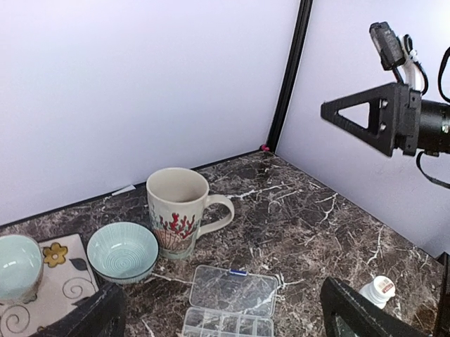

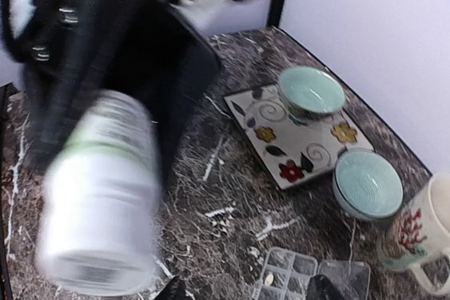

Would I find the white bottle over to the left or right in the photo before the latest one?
Right.
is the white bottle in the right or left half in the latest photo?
Left.
